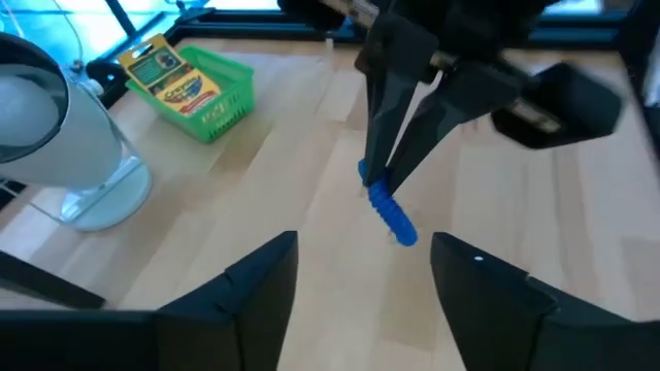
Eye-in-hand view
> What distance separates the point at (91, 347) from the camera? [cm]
That's 3.6 centimetres.
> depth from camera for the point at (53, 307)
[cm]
Approximately 31.8 centimetres.
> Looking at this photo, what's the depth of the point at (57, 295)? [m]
The point at (57, 295) sits about 0.267 metres away.
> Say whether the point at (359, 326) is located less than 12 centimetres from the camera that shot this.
No
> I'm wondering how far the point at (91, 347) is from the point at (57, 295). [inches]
About 12.3 inches apart.
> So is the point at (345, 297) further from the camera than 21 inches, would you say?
No
